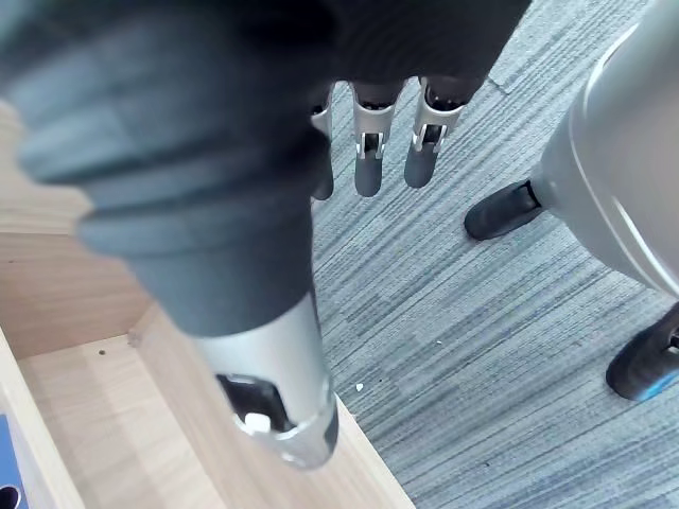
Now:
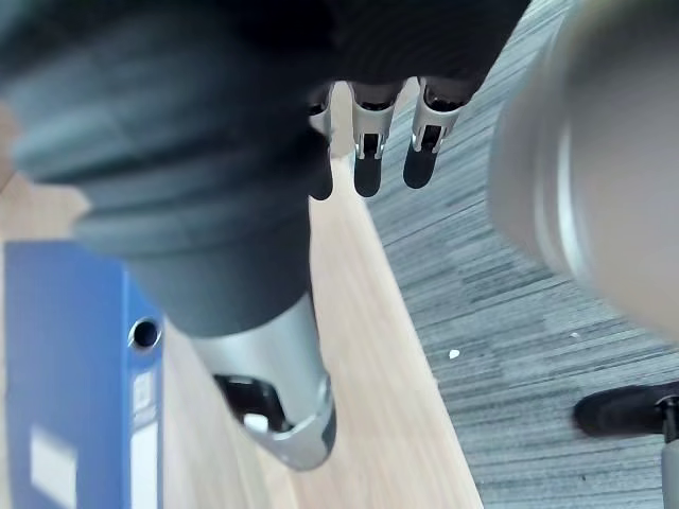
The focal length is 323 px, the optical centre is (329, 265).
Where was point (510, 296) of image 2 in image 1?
[385, 323]
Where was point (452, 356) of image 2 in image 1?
[359, 389]
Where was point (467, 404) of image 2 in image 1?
[382, 428]
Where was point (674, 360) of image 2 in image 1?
[515, 341]
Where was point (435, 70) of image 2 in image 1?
on the gripper
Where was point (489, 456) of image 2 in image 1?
[414, 470]
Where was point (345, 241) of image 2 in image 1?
hidden
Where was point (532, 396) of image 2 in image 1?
[426, 404]
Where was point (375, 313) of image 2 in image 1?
hidden
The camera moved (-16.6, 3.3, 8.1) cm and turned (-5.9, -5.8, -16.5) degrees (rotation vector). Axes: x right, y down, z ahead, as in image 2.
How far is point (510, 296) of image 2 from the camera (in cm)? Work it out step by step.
Same point in image 1: (385, 323)
Lens distortion: small
With the camera's turn undone = (385, 323) rotated by (5.9, 5.8, 16.5) degrees = (403, 309)
Disparity in x = 403 - 510 = -107 px
Pixels from centre = 403 - 329 = 74 px
Depth = (focal length * move right - pixels from centre * move ahead) / disparity = (323 * (-16.6) - 74 * 8.1) / (-107) = (-5361.8 - 599.4) / (-107) = -5961.2 / (-107) = 55.7 cm
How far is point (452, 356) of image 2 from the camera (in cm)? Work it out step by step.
Same point in image 1: (359, 389)
Lens distortion: small
With the camera's turn undone = (359, 389) rotated by (5.9, 5.8, 16.5) degrees = (359, 361)
Disparity in x = 359 - 452 = -93 px
Pixels from centre = 359 - 329 = 30 px
Depth = (focal length * move right - pixels from centre * move ahead) / disparity = (323 * (-16.6) - 30 * 8.1) / (-93) = (-5361.8 - 243) / (-93) = -5604.8 / (-93) = 60.3 cm
